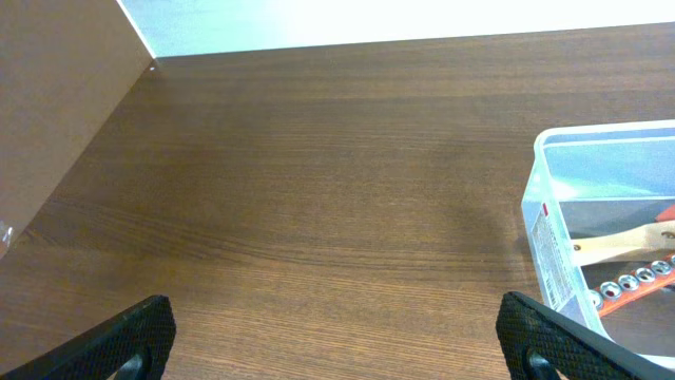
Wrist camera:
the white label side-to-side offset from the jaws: Right: 17.2 cm.
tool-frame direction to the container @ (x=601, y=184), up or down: Down.
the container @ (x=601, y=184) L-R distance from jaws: Right: 26.4 cm.
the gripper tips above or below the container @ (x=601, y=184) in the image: Below.
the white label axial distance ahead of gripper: 14.5 cm.
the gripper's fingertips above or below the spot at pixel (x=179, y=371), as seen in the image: Above.
